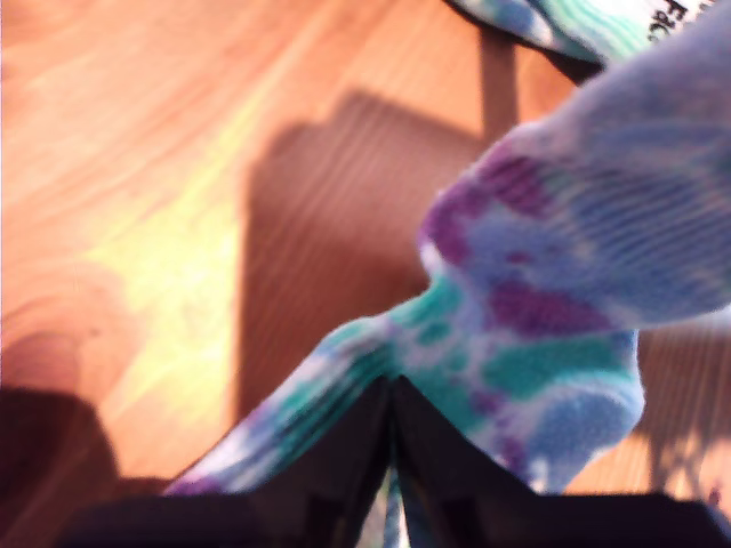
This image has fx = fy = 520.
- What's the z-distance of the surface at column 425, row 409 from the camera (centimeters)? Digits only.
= 11.0
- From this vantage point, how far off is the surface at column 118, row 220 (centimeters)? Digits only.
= 11.6
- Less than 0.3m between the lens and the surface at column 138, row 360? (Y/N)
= Y
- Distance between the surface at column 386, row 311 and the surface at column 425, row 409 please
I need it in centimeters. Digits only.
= 3.9
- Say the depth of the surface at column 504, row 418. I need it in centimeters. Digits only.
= 13.2
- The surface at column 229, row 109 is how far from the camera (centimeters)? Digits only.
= 13.1
